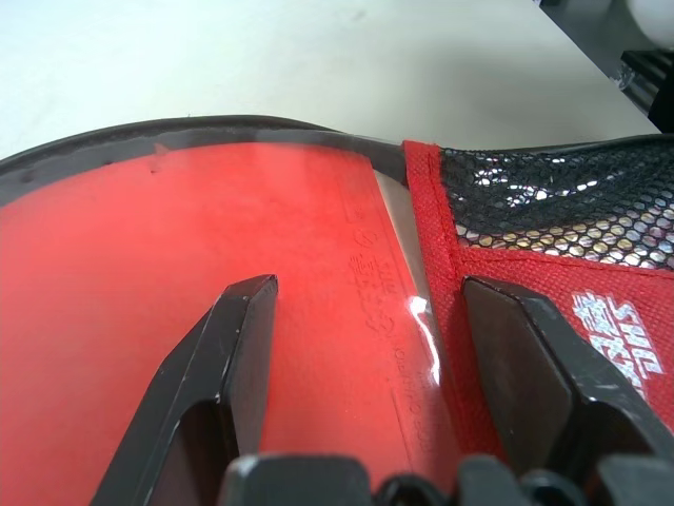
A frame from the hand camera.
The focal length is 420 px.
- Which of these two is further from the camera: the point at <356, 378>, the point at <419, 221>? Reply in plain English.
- Of the point at <356, 378> and the point at <419, 221>, the more remote from the camera is the point at <419, 221>.
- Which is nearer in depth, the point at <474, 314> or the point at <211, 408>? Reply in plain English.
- Looking at the point at <474, 314> and the point at <211, 408>, the camera sits closer to the point at <211, 408>.
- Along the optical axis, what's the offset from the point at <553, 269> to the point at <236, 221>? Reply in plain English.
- The additional distance from the camera to the point at <236, 221>, beyond the point at <553, 269>, is 0.8in.
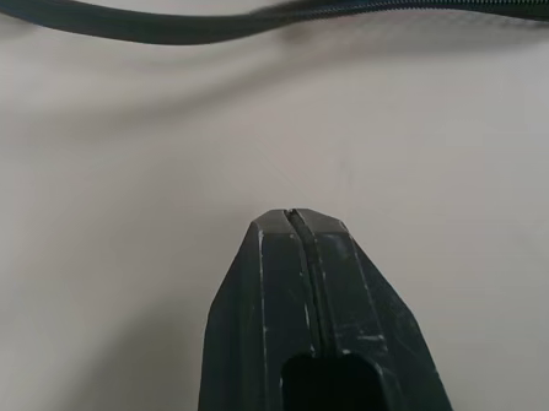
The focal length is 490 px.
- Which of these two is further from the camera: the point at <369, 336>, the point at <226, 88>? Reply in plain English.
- Of the point at <369, 336> and the point at <226, 88>, the more remote from the camera is the point at <226, 88>.
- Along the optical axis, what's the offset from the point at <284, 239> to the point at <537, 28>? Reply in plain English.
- The additional distance from the camera to the point at <537, 28>, beyond the point at <284, 239>, is 4.0in.
